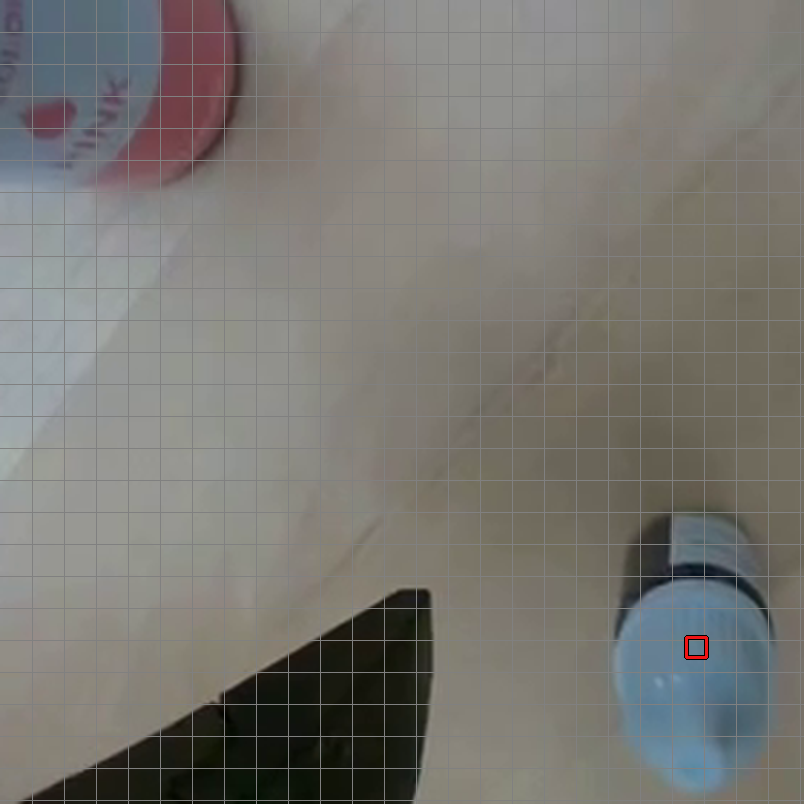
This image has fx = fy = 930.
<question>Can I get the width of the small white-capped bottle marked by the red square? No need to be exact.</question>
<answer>Approximately 0.02 meters</answer>
